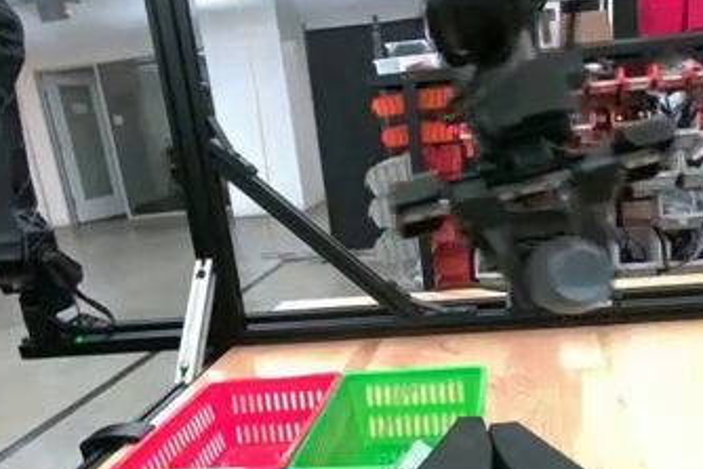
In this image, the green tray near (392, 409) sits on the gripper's left.
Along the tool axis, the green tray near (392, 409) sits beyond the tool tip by 372 mm.
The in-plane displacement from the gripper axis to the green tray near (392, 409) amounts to 31 mm to the left and 189 mm down.
